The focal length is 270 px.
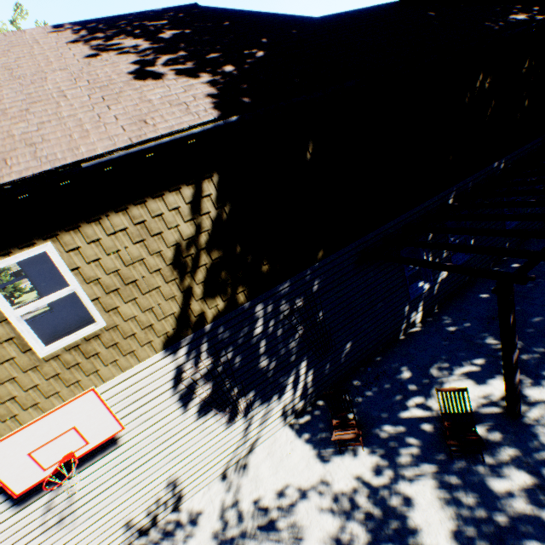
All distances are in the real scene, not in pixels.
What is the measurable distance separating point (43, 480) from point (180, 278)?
167 inches

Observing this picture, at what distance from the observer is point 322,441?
624 centimetres

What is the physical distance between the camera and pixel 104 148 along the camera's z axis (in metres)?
4.20

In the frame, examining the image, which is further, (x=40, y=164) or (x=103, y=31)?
(x=103, y=31)

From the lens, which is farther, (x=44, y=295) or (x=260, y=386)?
(x=44, y=295)

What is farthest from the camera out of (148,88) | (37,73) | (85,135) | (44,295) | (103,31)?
(44,295)

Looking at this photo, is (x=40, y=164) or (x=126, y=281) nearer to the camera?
(x=40, y=164)

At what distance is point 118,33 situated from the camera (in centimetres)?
725

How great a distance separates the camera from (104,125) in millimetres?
4590

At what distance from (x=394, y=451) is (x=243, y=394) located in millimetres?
3321

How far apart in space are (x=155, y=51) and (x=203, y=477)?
10013 mm

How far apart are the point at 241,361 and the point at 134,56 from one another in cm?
745

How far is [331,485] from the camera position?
17.6ft

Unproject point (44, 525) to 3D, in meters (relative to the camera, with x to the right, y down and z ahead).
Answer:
(-4.14, 4.60, 4.95)

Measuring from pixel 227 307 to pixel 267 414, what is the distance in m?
3.00

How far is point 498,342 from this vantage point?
691 centimetres

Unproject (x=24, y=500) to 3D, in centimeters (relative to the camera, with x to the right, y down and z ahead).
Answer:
(-431, 396, 473)

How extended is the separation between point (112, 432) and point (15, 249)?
3.46 m

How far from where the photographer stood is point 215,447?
6.20 meters

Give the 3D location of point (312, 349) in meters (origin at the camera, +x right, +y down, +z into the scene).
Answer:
(1.03, 1.96, 6.92)

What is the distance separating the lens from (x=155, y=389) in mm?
5379

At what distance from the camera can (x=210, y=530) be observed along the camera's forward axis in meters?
5.42

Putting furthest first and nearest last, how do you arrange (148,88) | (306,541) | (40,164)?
(148,88), (306,541), (40,164)
